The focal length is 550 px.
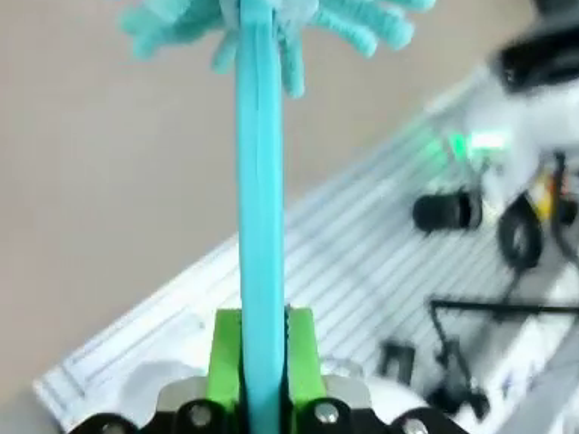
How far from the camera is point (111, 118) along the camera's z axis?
0.532 meters

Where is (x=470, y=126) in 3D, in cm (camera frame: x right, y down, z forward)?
(36.1, -17.5, 103.6)

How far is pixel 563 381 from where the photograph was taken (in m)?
1.055

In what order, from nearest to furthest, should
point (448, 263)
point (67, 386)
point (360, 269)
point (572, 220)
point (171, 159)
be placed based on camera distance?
point (171, 159) < point (67, 386) < point (360, 269) < point (448, 263) < point (572, 220)

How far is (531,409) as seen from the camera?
982 millimetres

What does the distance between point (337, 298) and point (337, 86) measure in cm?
34.2

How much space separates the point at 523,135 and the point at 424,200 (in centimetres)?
23.2

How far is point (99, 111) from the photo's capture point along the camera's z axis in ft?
1.722

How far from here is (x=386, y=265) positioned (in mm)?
930

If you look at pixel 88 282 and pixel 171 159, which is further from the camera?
pixel 171 159

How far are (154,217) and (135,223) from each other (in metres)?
0.023

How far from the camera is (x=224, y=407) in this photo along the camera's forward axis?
107 mm

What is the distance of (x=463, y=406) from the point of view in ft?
2.922

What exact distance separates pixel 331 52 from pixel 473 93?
502 mm

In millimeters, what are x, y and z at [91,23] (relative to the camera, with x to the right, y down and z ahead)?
(-204, -202, 520)

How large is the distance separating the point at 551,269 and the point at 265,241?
3.801ft

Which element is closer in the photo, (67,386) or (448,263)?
(67,386)

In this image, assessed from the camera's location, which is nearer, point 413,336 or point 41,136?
point 41,136

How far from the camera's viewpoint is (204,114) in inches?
23.32

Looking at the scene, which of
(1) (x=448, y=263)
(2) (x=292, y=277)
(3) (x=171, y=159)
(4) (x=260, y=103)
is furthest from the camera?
(1) (x=448, y=263)

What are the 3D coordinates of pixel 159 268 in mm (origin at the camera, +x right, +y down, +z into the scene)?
(-134, 54, 558)

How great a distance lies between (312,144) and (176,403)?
0.579m

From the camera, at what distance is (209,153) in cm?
59.4
